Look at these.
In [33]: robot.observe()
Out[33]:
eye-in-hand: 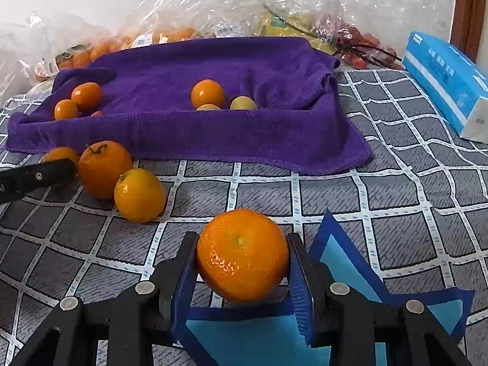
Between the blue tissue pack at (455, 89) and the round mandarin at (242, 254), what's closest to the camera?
round mandarin
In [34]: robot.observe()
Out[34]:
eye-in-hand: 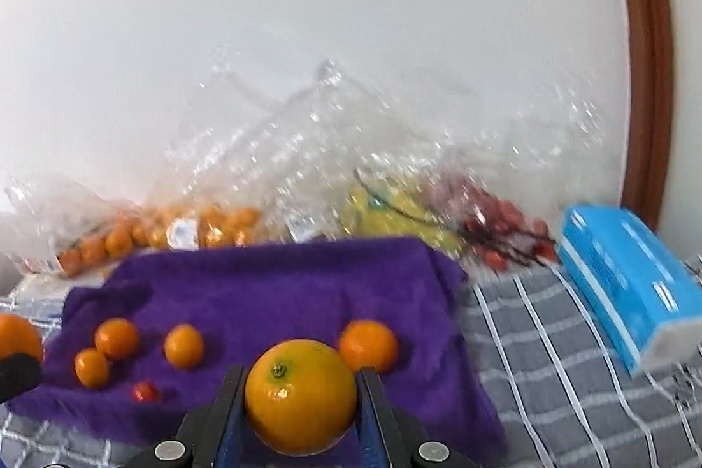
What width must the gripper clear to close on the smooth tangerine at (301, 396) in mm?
30
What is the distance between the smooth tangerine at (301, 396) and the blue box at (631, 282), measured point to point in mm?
269
